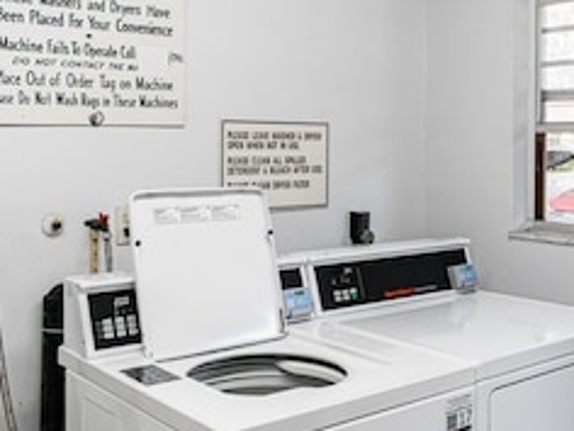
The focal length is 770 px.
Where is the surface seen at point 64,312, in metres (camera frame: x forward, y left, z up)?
(2.03, 0.57, -0.24)

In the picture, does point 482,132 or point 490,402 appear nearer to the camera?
point 490,402

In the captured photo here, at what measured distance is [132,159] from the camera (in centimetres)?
237

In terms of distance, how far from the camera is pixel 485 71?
9.38ft

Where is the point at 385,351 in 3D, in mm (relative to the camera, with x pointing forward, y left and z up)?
(1949, -248, -335)

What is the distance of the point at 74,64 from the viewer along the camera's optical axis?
2221 millimetres

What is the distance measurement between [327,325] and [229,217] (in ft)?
1.42

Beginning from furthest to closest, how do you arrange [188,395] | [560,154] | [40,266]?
1. [560,154]
2. [40,266]
3. [188,395]

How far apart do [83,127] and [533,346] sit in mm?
1381

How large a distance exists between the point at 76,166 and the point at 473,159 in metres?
1.48

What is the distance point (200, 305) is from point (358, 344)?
1.39ft

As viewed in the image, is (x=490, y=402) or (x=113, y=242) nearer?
(x=490, y=402)

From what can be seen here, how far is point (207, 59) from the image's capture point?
98.3 inches

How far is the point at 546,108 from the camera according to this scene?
2825mm

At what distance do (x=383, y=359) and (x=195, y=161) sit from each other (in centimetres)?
97

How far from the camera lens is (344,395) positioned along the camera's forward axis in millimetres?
1620

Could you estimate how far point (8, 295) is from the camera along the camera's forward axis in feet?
7.13

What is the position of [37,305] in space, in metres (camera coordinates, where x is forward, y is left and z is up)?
(2.22, 0.70, -0.25)

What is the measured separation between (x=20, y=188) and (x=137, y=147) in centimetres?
37

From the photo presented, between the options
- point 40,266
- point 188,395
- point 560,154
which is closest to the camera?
point 188,395

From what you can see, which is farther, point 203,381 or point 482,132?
point 482,132

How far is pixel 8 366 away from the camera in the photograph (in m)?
2.20

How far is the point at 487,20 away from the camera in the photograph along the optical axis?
284cm
